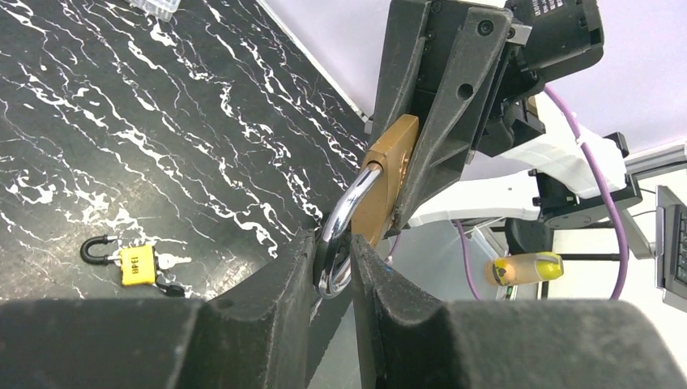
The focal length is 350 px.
| the key at column 168, row 261 sideways distance from gripper (inches; count right as positive) | -8.8 |
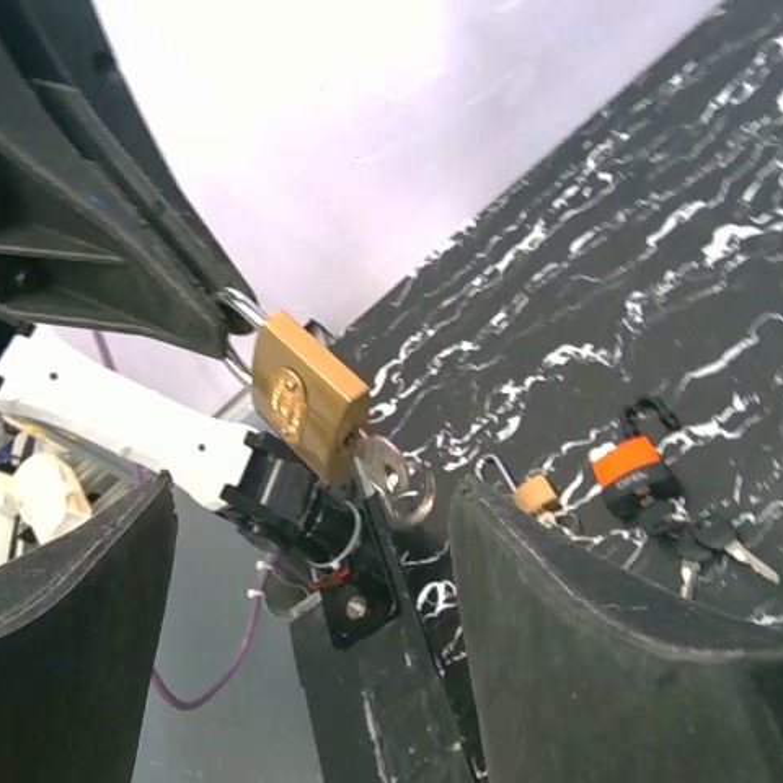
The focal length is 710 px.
| the key at column 715, row 534 sideways distance from gripper (inches; positive means right) | 9.6 |
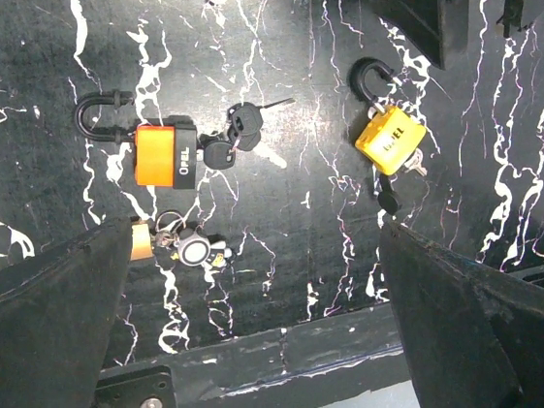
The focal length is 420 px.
| the yellow padlock at column 392, row 137 sideways distance from gripper (inches; use signs: + is right) | 4.2 |
